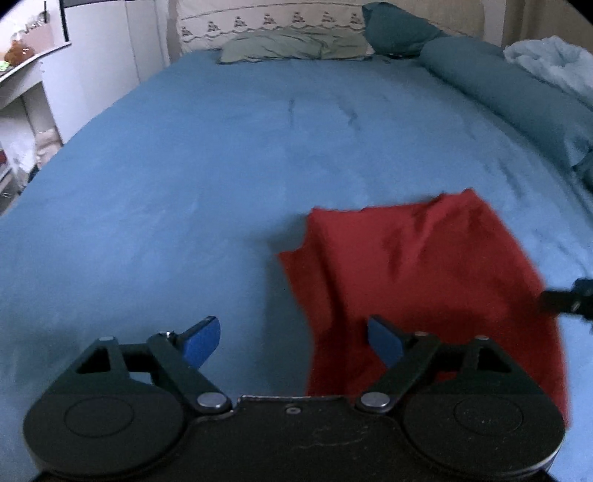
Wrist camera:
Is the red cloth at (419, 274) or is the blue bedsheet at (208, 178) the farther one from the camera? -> The blue bedsheet
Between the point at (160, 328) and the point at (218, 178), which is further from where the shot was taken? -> The point at (218, 178)
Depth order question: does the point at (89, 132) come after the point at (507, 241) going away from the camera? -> Yes
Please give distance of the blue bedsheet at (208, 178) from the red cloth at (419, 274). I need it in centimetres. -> Approx. 26.1 cm
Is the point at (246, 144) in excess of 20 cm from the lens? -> Yes
